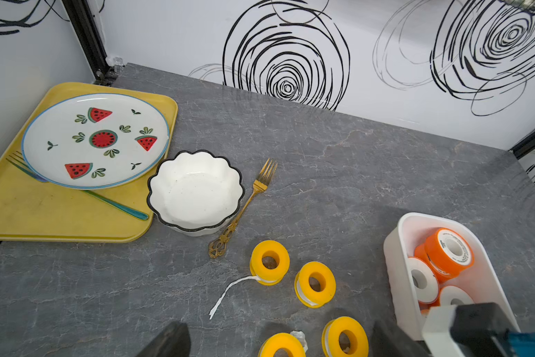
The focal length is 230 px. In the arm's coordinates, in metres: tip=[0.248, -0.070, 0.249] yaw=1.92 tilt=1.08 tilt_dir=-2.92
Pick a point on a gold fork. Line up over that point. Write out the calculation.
Gold fork: at (218, 245)
Spot straight below the gripper: (233, 355)
Offset right in the image ≈ -0.038 m
Offset up in the image ≈ 0.134 m
Image right, in the arm's axes = (cos(yaw), sin(yaw)) = (cos(1.92), sin(1.92)) = (-0.342, 0.940)
Image up, in the arm's axes = (-sin(yaw), cos(yaw)) = (-0.940, -0.342)
Move = offset right × image right + offset up × image up = -0.038 × (-0.342, 0.940) + 0.134 × (-0.940, -0.342) = (-0.113, -0.082) m
Goal = tip + move = (0.248, -0.070) + (-0.113, -0.082) = (0.135, -0.152) m
Length of the move = √((-0.113)² + (-0.082)²) = 0.140 m
Lined up already (within 0.02 m)? 0.140 ≥ 0.02, so no
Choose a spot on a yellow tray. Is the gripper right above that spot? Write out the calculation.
Yellow tray: at (16, 208)
Spot straight below the gripper: (233, 355)
Offset right in the image ≈ -0.319 m
Offset up in the image ≈ 0.160 m
Image right, in the arm's axes = (cos(yaw), sin(yaw)) = (cos(1.92), sin(1.92)) = (-0.342, 0.940)
Image up, in the arm's axes = (-sin(yaw), cos(yaw)) = (-0.940, -0.342)
Move = offset right × image right + offset up × image up = -0.319 × (-0.342, 0.940) + 0.160 × (-0.940, -0.342) = (-0.041, -0.355) m
Goal = tip + move = (0.248, -0.070) + (-0.041, -0.355) = (0.207, -0.425) m
Length of the move = √((-0.041)² + (-0.355)²) = 0.357 m
Lined up (within 0.02 m)? 0.357 ≥ 0.02, so no
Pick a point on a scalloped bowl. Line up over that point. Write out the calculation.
Scalloped bowl: at (195, 188)
Spot straight below the gripper: (233, 355)
Offset right in the image ≈ -0.090 m
Offset up in the image ≈ 0.223 m
Image right, in the arm's axes = (cos(yaw), sin(yaw)) = (cos(1.92), sin(1.92)) = (-0.342, 0.940)
Image up, in the arm's axes = (-sin(yaw), cos(yaw)) = (-0.940, -0.342)
Move = offset right × image right + offset up × image up = -0.090 × (-0.342, 0.940) + 0.223 × (-0.940, -0.342) = (-0.179, -0.161) m
Goal = tip + move = (0.248, -0.070) + (-0.179, -0.161) = (0.069, -0.231) m
Length of the move = √((-0.179)² + (-0.161)²) = 0.241 m
Lined up already (within 0.02 m)? 0.241 ≥ 0.02, so no
